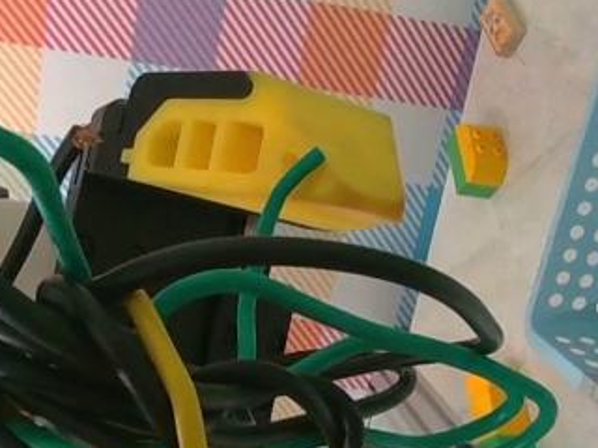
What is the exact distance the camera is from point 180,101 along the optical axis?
0.16 metres

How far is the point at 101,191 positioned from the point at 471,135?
54.5 cm

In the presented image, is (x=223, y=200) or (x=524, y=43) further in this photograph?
(x=524, y=43)

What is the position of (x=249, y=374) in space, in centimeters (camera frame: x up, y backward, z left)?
(-2.4, -11.6, 0.8)

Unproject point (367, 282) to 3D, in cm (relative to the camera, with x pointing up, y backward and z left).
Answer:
(-6.8, -86.7, -7.6)

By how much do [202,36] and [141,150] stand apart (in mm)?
601

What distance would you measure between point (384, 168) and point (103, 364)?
0.07 m

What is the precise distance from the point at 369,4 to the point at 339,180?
0.68 m

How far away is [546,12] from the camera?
65.0 cm

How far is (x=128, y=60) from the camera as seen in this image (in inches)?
28.72

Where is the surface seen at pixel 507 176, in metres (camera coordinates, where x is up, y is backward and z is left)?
(0.042, -0.679, -0.182)

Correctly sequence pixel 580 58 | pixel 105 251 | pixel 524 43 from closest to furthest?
pixel 105 251
pixel 580 58
pixel 524 43

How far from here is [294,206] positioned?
0.466 feet

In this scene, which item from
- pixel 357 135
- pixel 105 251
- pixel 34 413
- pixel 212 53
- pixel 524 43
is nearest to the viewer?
pixel 34 413

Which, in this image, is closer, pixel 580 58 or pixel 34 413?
pixel 34 413

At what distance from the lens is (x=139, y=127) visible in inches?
6.75

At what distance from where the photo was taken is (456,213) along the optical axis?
0.76 meters

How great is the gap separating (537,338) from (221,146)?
36.2 cm

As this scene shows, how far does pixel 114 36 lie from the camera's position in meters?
0.72

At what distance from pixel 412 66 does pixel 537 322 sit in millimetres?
403

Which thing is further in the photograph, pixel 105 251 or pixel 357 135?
pixel 105 251

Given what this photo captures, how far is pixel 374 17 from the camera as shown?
781mm

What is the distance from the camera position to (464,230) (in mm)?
736
